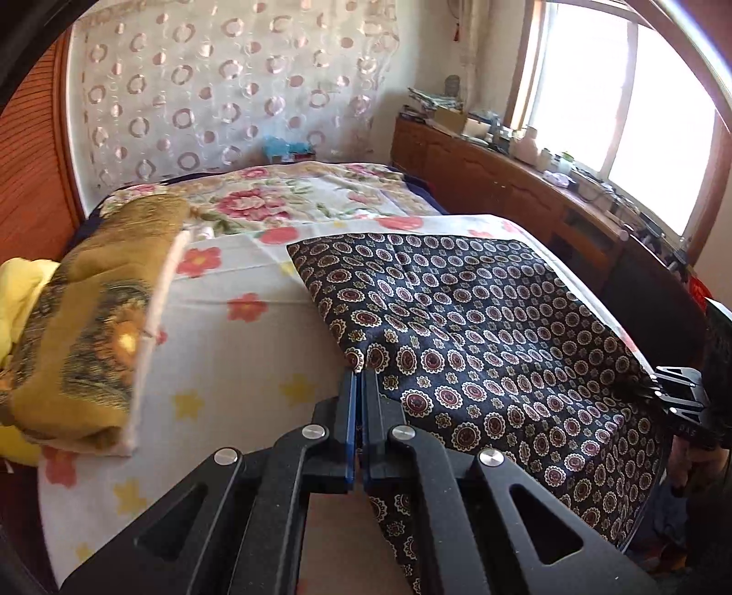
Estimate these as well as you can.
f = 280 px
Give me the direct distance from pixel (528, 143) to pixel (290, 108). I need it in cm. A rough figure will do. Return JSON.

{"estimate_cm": 158}

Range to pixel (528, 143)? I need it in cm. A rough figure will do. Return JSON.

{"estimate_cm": 128}

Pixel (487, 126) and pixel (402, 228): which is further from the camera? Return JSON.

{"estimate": "pixel (487, 126)"}

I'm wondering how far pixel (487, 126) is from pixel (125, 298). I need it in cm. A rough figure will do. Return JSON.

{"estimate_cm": 201}

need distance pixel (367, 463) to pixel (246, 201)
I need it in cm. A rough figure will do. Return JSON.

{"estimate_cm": 107}

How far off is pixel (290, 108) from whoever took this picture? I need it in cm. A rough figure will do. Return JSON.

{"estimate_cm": 156}

